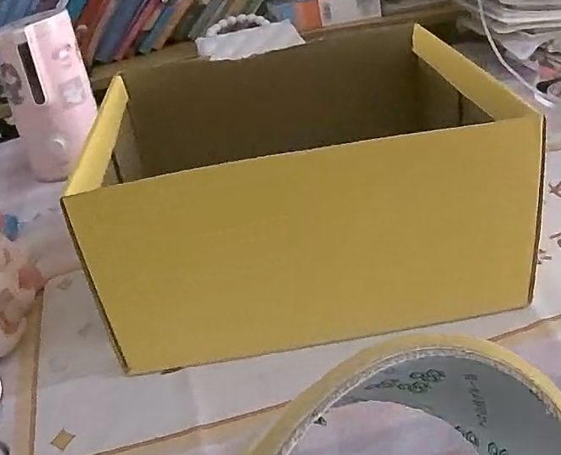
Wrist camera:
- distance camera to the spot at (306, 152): 29.4 cm
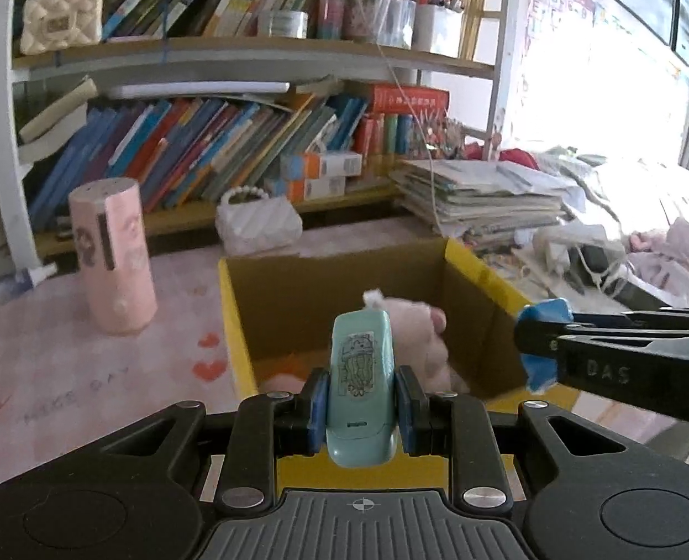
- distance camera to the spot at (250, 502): 5.9 cm
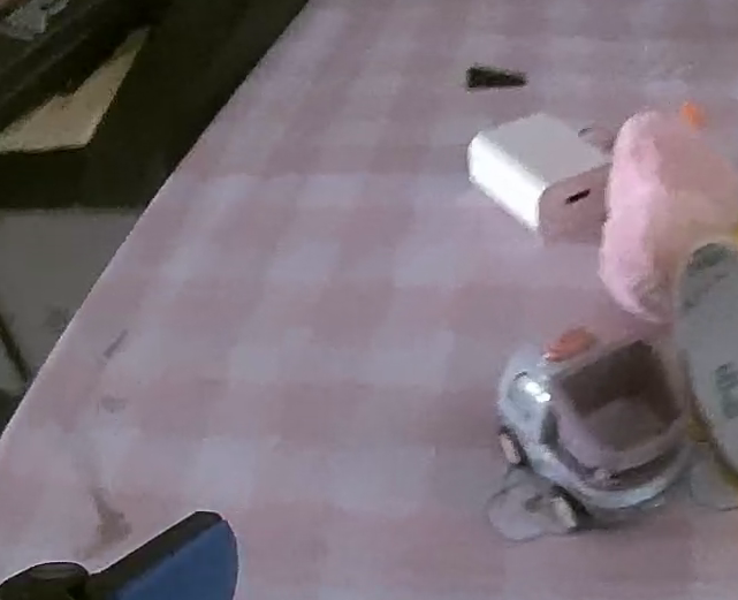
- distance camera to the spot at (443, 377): 30.0 cm
